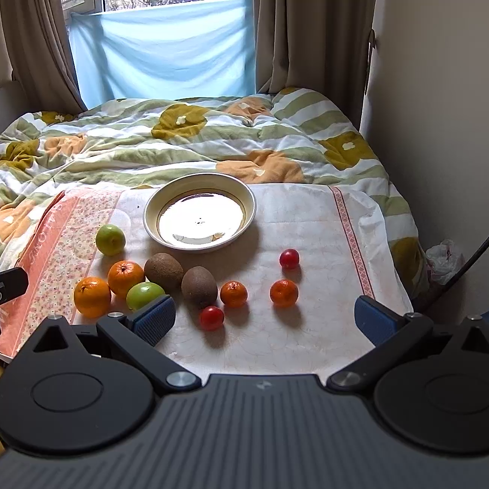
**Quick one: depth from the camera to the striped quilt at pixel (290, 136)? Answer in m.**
1.017 m

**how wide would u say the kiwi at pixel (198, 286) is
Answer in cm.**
5.0 cm

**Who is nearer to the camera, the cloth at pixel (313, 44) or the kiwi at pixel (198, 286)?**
The kiwi

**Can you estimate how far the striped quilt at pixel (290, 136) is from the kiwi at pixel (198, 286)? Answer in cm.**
80.0 cm

